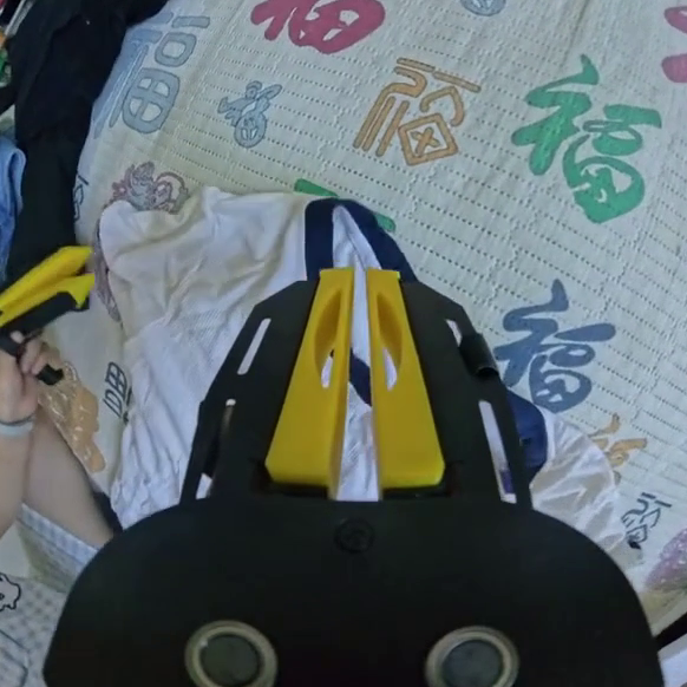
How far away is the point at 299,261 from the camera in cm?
22.1

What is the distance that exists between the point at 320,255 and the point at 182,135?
6.88 inches

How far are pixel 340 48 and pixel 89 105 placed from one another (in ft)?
0.981

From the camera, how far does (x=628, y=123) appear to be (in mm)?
134

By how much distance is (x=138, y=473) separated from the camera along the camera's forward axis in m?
0.343

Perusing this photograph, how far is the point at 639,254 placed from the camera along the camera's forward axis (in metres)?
0.156

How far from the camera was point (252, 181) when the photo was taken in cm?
22.3

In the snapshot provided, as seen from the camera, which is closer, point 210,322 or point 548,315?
point 548,315

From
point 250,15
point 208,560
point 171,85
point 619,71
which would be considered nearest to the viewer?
point 208,560

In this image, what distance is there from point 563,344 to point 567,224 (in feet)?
0.247

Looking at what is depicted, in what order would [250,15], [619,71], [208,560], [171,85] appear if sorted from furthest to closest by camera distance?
[171,85] → [250,15] → [619,71] → [208,560]

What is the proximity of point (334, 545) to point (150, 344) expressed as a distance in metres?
0.301

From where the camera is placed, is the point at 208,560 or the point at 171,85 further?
the point at 171,85

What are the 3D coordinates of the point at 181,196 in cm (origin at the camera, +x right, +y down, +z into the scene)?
(-14.0, -11.8, 24.4)

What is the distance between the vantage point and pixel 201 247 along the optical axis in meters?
0.248

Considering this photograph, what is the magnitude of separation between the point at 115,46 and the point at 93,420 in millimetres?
442

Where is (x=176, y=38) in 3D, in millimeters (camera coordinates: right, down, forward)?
(-174, -288, 212)

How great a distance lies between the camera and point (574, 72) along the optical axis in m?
0.136

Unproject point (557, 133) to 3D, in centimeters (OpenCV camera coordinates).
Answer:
(13.6, -12.5, 15.3)

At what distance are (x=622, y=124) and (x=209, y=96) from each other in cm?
32.1

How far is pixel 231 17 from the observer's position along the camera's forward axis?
7.58 inches

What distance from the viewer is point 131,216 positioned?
0.872ft

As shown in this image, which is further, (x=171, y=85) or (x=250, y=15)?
(x=171, y=85)
